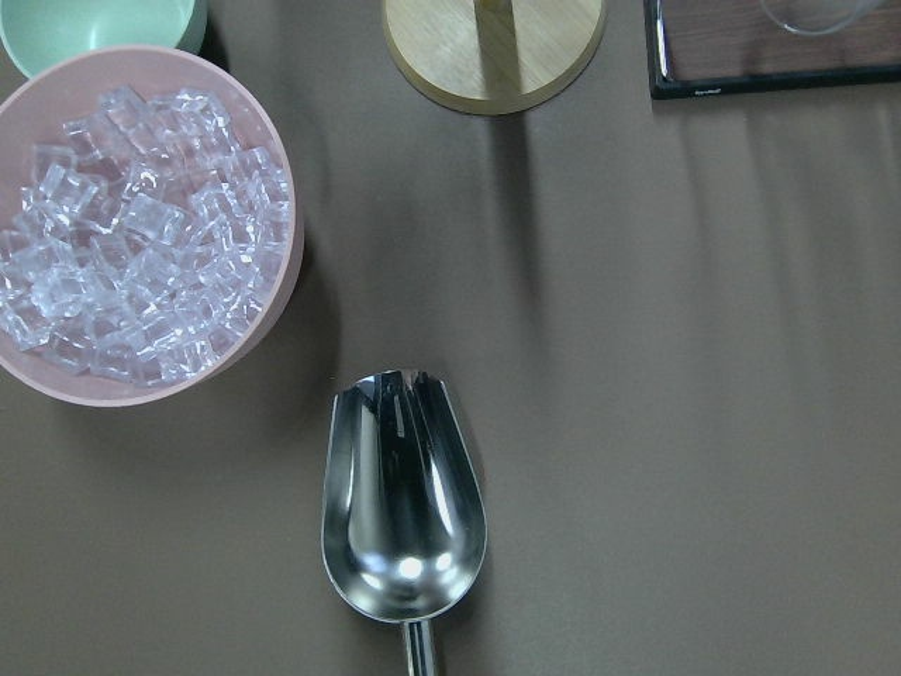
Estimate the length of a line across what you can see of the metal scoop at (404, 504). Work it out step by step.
Real span ≈ 15.7 cm
Edges: (404, 372), (404, 641)
Span in pixels = 641 − 372 = 269 px
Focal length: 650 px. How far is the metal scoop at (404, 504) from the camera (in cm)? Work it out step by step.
Depth = focal length × real span ÷ span in pixels = 650 × 15.7 ÷ 269 = 37.9 cm
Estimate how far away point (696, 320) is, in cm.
40.9
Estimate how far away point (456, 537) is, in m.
0.387
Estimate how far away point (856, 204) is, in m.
0.406
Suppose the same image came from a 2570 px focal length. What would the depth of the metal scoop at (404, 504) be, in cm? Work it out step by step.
Depth = focal length × real span ÷ span in pixels = 2570 × 15.7 ÷ 269 = 150.0 cm
